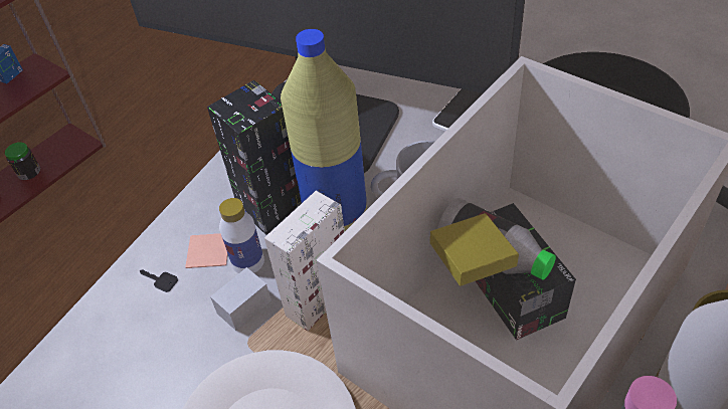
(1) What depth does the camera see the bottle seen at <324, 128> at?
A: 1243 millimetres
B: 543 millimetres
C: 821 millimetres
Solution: C
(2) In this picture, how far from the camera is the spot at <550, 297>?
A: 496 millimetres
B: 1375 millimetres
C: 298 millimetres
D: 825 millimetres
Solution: D
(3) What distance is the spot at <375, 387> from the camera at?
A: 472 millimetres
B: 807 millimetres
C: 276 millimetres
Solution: B
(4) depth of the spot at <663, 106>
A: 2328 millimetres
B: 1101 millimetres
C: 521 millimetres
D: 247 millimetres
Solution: B
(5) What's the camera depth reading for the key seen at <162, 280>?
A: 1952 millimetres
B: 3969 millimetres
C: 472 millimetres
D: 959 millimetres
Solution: D
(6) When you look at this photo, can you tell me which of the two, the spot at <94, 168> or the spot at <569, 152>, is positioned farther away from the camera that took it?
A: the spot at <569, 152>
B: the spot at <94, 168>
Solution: B
